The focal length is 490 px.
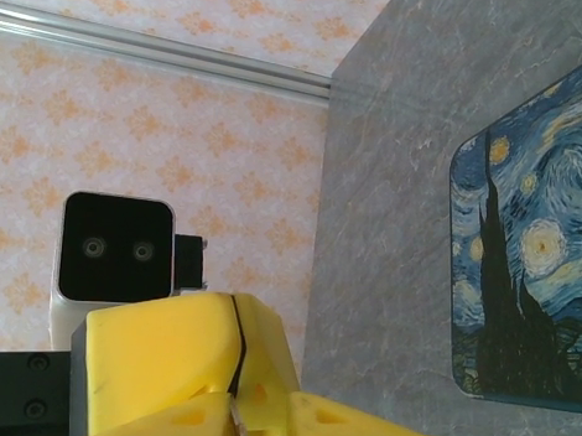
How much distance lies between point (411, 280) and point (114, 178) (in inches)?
19.31

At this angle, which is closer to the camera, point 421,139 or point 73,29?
point 421,139

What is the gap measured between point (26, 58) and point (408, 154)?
59.9 cm

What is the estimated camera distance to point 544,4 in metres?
0.335

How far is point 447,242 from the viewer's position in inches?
15.47

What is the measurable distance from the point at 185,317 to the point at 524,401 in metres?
0.158

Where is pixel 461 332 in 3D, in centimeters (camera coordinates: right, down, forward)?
(8.2, 5.6, 23.8)

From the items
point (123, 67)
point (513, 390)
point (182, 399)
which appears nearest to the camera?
point (182, 399)

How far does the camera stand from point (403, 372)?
423 mm

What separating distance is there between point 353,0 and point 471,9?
0.244 metres

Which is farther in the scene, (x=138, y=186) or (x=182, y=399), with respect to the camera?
(x=138, y=186)

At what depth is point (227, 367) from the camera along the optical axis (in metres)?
0.089

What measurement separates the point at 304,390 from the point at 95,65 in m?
0.585

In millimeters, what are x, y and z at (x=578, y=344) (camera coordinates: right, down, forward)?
(101, 45, 174)

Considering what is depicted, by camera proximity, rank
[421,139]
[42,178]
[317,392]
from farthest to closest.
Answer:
[42,178], [317,392], [421,139]

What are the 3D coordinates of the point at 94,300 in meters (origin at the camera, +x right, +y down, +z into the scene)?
(-0.071, 0.030, 0.169)

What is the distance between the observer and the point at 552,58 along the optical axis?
0.318 metres

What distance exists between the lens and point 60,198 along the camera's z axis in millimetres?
699

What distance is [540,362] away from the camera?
0.188 m

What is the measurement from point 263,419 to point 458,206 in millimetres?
191

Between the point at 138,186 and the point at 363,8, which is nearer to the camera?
the point at 363,8

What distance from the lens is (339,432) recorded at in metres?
0.073

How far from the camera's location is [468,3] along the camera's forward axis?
425 millimetres
